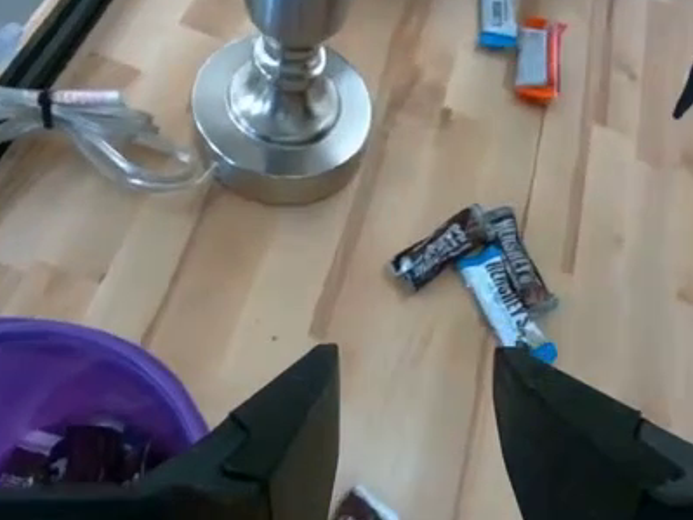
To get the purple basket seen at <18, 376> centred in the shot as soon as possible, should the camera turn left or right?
left
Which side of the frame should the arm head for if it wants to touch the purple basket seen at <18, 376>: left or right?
left
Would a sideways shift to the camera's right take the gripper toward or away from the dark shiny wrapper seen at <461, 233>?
toward
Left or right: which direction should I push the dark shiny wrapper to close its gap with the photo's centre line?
left
